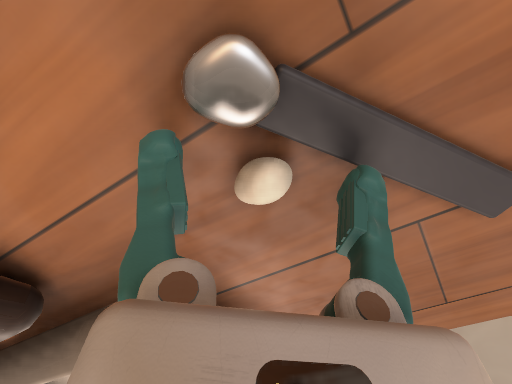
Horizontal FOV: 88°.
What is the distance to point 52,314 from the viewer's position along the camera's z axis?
0.239 meters

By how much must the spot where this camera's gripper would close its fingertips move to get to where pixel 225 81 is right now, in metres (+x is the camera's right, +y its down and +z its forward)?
(-0.015, -0.029, -0.025)

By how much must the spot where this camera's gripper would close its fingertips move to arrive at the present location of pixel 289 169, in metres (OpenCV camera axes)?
(0.011, 0.001, 0.003)

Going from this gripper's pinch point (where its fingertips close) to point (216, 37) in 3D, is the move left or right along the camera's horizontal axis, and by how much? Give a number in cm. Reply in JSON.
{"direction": "left", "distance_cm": 1.8}

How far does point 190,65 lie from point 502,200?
17.4 centimetres

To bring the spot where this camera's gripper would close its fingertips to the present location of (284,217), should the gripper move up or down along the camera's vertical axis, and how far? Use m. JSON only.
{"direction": "down", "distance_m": 0.027}

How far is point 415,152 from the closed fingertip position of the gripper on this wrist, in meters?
0.072

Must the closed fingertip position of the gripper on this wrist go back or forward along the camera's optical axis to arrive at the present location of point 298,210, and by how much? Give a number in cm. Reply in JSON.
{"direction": "forward", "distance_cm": 3.7}

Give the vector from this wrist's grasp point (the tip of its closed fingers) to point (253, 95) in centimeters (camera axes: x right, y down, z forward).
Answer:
(-0.5, -2.5, -2.0)

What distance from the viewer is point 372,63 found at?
0.107m

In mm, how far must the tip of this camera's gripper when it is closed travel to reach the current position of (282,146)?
16

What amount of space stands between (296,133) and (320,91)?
2.0 centimetres

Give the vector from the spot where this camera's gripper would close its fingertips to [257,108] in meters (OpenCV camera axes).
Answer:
(-0.004, -0.022, -0.017)

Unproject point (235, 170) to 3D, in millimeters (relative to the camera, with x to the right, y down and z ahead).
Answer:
(-11, -11, 140)

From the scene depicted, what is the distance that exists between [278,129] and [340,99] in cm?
2.8

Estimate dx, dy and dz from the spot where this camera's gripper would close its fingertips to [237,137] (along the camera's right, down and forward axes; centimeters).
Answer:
(-1.3, -1.5, 0.5)

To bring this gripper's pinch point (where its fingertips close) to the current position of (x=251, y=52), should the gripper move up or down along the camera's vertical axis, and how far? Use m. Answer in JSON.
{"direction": "up", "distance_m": 0.038}

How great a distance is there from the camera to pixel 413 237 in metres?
0.175

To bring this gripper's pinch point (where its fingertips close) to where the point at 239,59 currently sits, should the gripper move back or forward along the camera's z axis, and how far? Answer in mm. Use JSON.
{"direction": "back", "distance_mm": 28}

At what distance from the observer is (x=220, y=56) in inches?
3.69
